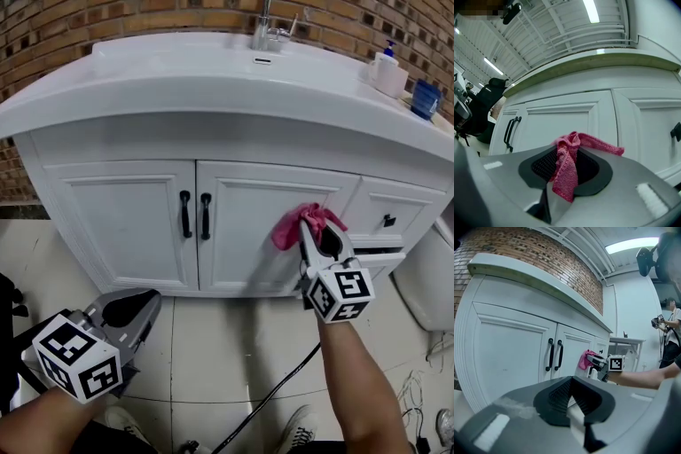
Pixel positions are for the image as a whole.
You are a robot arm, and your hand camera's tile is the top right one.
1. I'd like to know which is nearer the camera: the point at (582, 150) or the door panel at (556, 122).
point at (582, 150)
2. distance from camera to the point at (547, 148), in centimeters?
9
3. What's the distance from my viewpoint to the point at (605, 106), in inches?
5
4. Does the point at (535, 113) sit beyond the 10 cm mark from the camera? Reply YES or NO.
YES
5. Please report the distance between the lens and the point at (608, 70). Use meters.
0.15
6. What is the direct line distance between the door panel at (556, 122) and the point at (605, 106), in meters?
0.11
